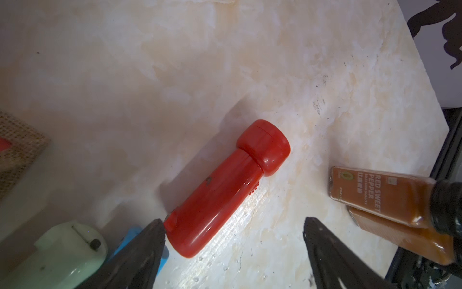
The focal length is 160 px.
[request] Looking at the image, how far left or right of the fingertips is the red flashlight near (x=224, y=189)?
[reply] Left 0.6 centimeters
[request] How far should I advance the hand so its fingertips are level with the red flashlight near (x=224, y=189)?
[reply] ~3.7 centimeters
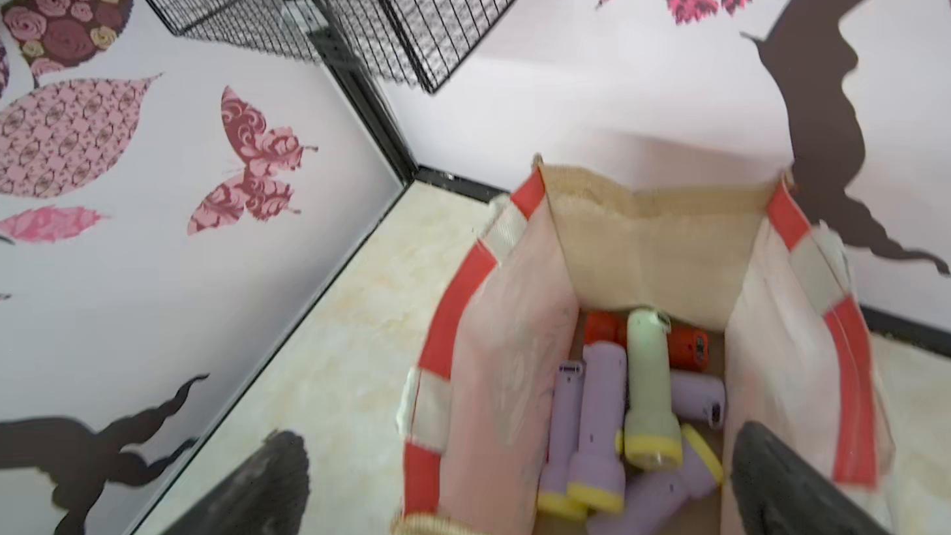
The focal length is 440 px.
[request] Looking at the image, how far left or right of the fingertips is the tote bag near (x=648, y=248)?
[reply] Right 10.1 centimeters
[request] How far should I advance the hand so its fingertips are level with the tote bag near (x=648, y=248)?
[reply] ~23.9 centimeters
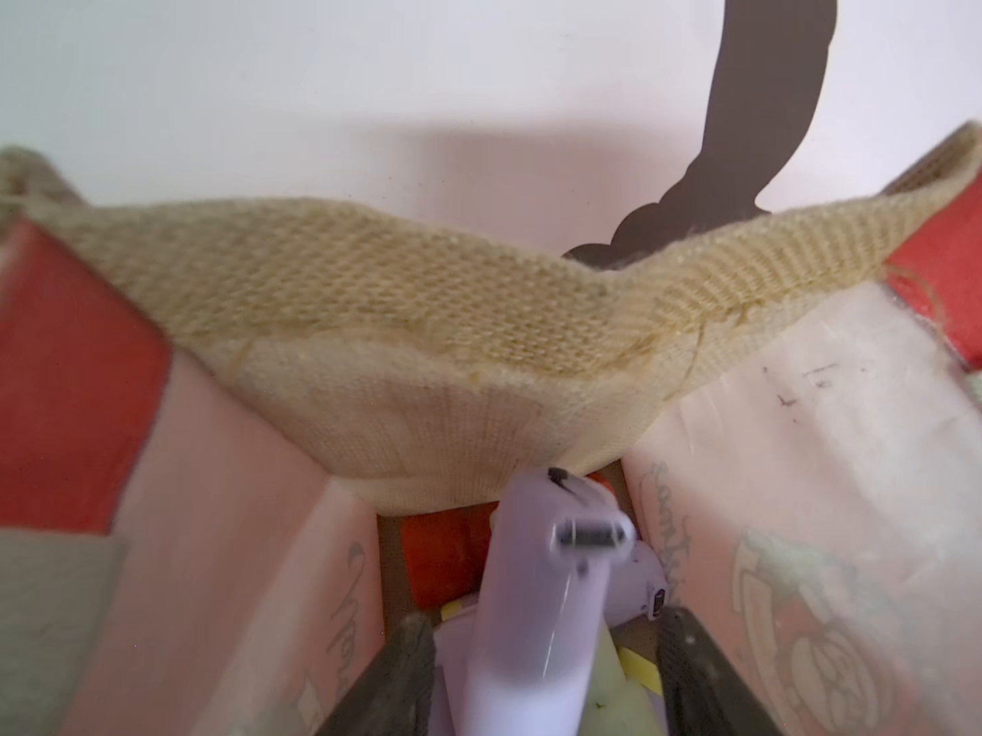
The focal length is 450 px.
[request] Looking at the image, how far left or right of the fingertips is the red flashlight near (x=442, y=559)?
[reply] Left 4.9 centimeters
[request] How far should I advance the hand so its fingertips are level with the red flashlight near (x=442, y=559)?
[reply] ~10.4 centimeters
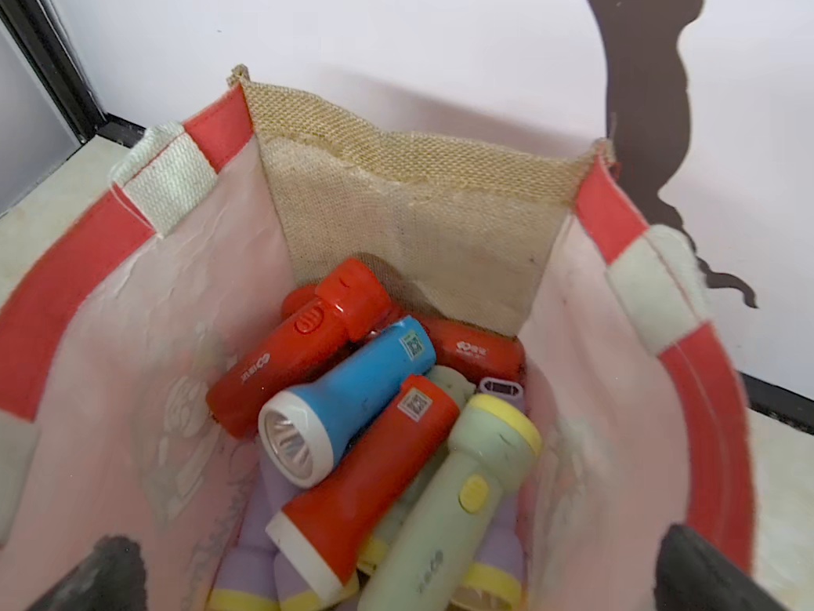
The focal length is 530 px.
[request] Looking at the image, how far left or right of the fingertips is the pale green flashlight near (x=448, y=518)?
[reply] Right 2.3 centimeters
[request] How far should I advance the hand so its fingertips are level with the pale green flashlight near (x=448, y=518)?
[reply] ~11.7 centimeters
